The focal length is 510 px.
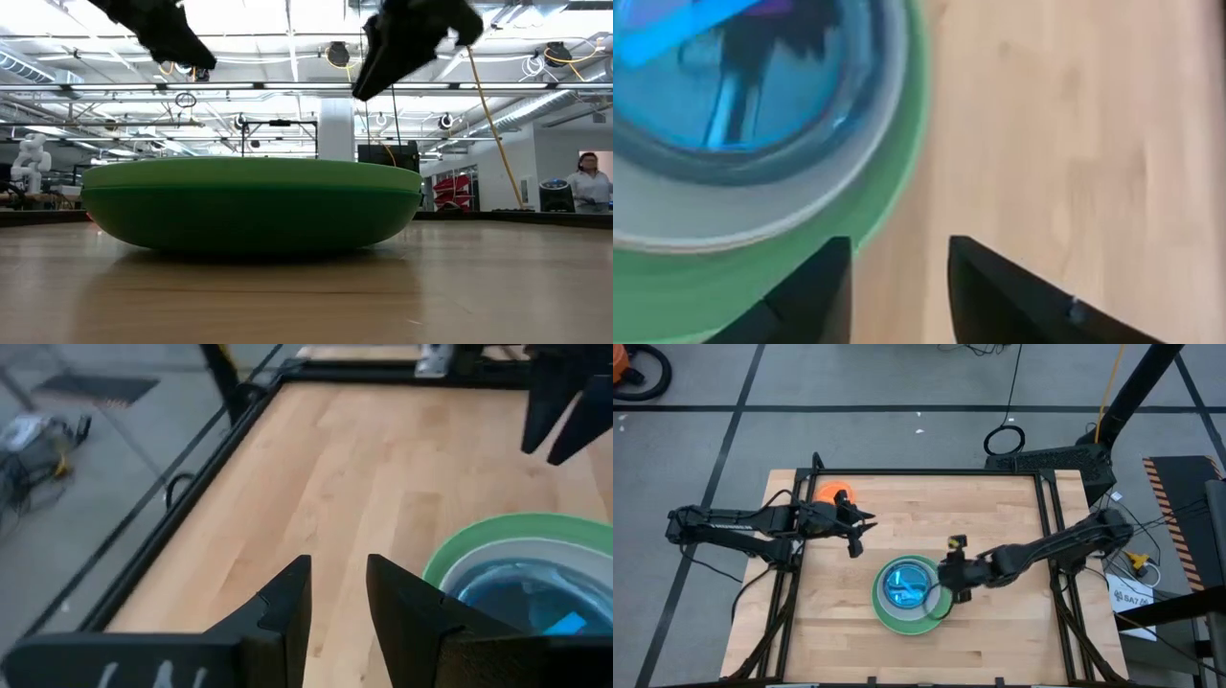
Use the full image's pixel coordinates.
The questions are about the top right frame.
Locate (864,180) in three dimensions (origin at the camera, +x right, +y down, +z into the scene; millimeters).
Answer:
(-25, 4, 223)

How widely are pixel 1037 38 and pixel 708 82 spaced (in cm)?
23.2

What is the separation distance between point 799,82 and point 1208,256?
13.81 inches

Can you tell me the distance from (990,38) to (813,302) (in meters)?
0.29

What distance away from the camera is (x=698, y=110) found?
197 mm

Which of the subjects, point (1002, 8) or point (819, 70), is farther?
point (1002, 8)

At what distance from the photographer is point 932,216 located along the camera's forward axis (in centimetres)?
28.7

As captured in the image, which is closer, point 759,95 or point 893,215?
point 759,95

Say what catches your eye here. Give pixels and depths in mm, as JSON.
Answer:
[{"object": "small blue plate", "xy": [698, 33], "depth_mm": 202}]

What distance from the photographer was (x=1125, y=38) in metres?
0.41

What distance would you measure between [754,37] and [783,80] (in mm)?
23

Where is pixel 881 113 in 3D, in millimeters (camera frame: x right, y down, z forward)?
(-18, -26, 229)

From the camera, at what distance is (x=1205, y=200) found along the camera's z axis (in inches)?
16.83

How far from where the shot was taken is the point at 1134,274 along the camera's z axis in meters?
0.37

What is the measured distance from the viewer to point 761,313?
6.8 centimetres

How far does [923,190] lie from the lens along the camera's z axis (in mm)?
287

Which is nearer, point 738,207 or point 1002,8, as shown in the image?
point 738,207

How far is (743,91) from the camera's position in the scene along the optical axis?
0.688 ft
